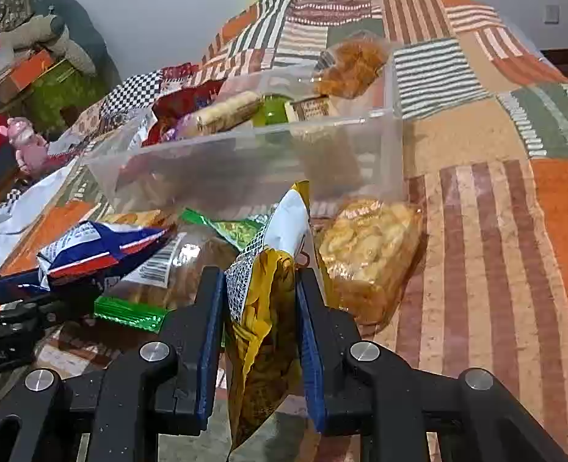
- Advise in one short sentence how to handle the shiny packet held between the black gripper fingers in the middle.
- Grip it gently so the packet doesn't burst and its contents aren't crushed.
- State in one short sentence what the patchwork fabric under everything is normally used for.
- It is normally used to cover a bed and keep people warm.
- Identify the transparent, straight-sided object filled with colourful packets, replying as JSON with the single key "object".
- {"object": "clear plastic bin"}
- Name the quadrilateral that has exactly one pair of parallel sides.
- A trapezoid (trapezium)
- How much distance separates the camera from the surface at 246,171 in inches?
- 10 in
